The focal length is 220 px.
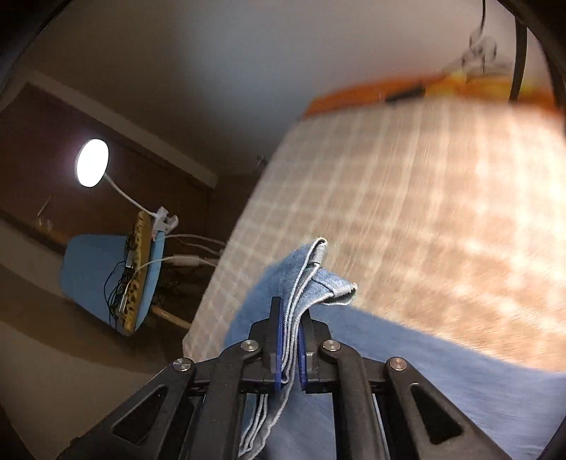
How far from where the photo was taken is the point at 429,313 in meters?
0.137

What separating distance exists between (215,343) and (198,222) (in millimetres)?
1144

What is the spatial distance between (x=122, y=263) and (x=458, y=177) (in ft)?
3.426

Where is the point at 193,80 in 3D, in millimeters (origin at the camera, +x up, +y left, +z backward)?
(538, 302, -527)

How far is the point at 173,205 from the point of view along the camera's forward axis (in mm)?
1183

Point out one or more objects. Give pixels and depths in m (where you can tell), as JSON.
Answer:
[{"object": "round desk lamp", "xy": [93, 162]}, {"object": "checked bedcover", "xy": [407, 198], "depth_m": 0.189}]

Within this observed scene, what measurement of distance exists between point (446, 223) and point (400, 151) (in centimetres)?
10.5

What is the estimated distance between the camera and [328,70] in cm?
34.7

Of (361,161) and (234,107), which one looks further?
(234,107)

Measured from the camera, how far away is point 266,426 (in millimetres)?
95

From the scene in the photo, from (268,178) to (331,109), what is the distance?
17.9cm

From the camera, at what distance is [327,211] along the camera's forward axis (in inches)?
10.03

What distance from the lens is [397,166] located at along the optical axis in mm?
209

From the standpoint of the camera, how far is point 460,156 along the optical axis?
6.13 inches

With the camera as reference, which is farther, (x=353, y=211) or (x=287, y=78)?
(x=287, y=78)

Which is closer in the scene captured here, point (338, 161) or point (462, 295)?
point (462, 295)

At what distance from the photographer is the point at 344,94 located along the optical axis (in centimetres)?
34.0

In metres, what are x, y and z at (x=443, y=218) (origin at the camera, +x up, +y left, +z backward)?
(0.022, -0.140, -0.156)
